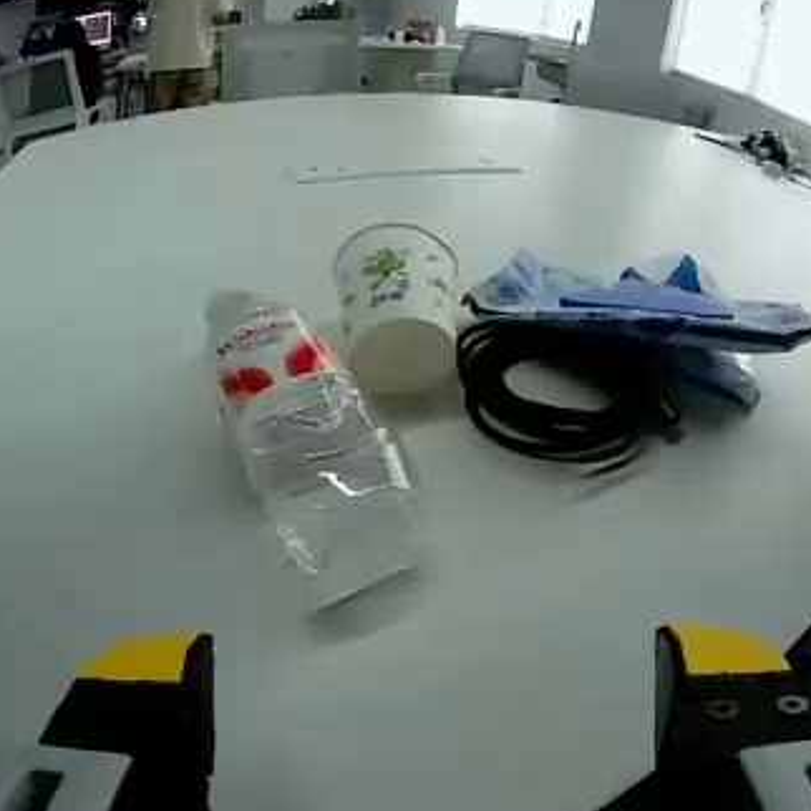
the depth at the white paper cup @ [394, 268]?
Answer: 26.3 cm
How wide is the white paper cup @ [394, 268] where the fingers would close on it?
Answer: 5.6 cm
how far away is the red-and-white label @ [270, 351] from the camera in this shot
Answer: 20.7 cm
